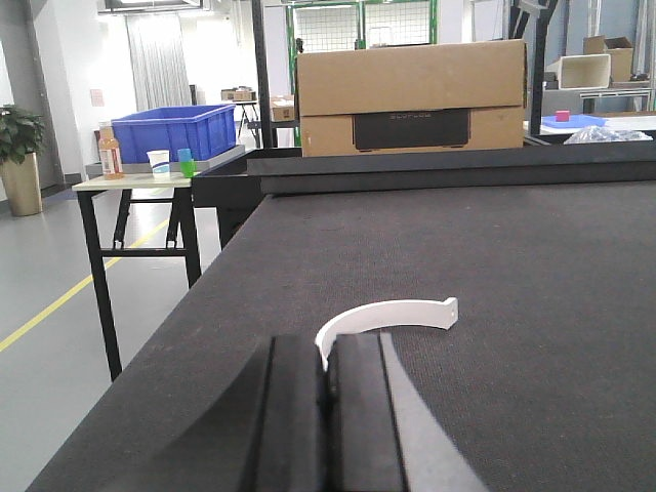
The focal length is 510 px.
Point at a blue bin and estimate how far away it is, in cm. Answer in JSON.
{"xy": [201, 128], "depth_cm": 176.5}
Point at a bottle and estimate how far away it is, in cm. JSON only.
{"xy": [108, 144], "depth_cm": 168.2}
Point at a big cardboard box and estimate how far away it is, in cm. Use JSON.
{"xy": [445, 96], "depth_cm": 106.0}
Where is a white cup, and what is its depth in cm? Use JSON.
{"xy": [158, 158], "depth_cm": 167.1}
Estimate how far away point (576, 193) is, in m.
0.961
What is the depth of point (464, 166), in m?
1.064
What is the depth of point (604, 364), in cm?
41.5
